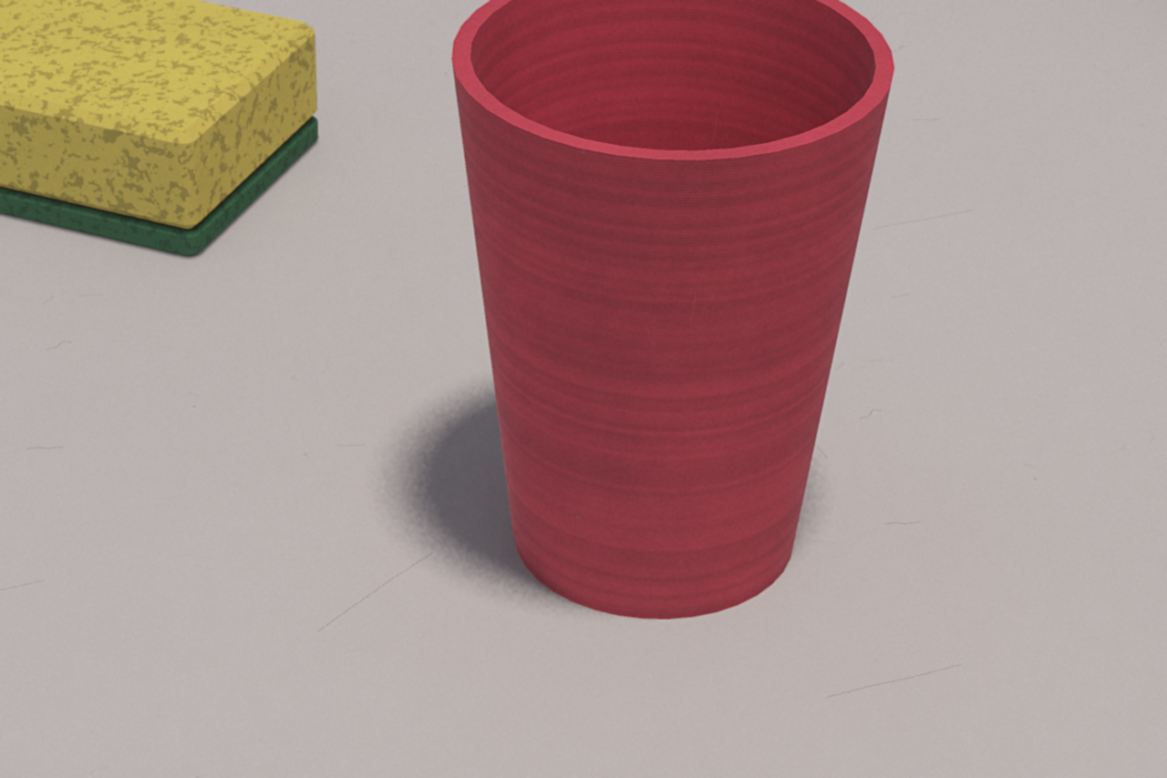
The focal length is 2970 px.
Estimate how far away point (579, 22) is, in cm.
50.4
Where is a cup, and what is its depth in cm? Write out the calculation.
Location: (665, 276)
Opposite edges: (484, 309), (842, 309)
Apparent size = 842 - 484 = 358 px
True size ≈ 5.9 cm
Distance from the camera = focal length · true size / apparent size = 2970 · 5.9 / 358 = 48.9 cm
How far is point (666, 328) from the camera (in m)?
0.468
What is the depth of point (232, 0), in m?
0.709
